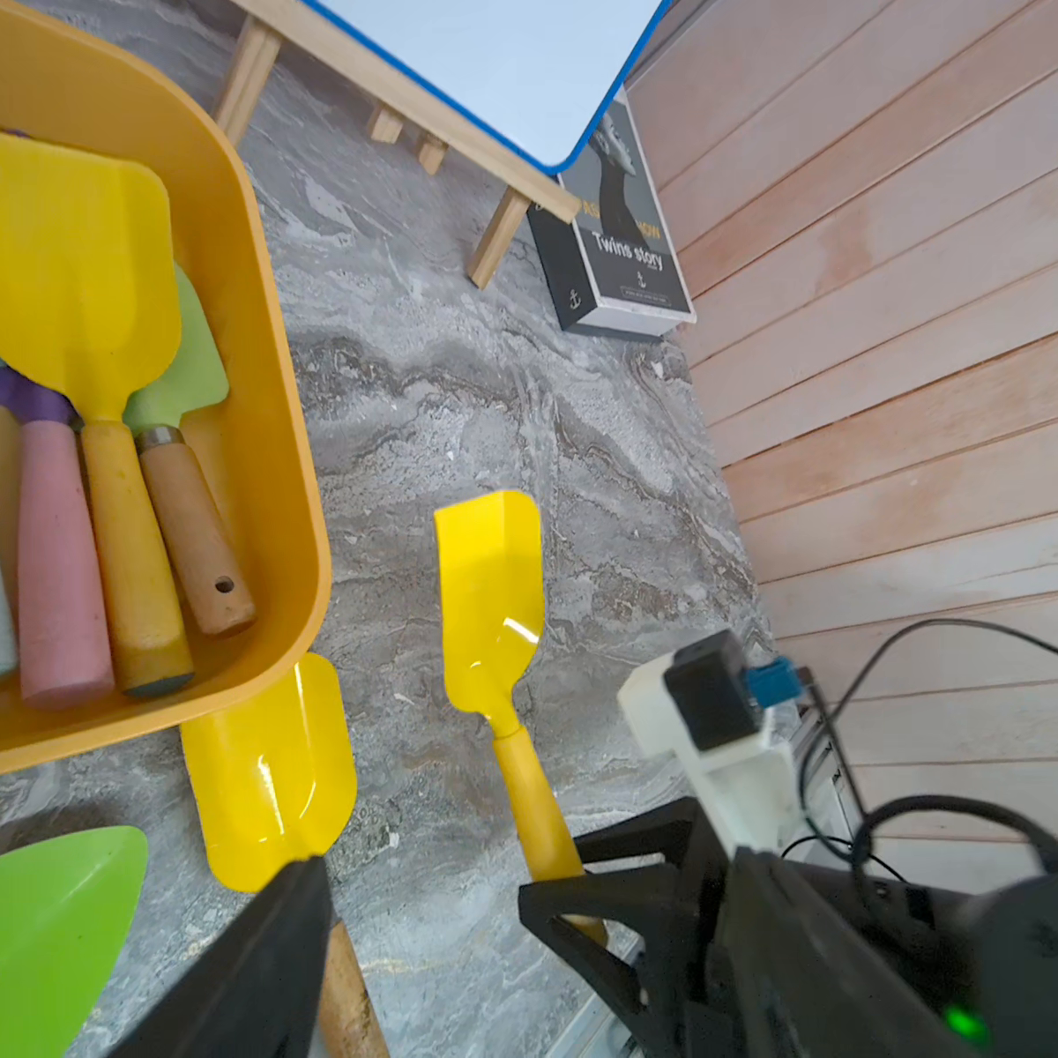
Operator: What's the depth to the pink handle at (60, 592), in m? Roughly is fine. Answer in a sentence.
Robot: The range from the camera to the pink handle at (60, 592) is 0.20 m.
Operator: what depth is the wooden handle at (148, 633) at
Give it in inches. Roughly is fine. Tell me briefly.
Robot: The wooden handle at (148, 633) sits 9 in from the camera.
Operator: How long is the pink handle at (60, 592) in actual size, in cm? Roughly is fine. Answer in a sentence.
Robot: The estimated length of the pink handle at (60, 592) is 10 cm.
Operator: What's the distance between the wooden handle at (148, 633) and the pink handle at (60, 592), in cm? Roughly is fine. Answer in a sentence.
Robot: The distance of the wooden handle at (148, 633) from the pink handle at (60, 592) is about 3 cm.
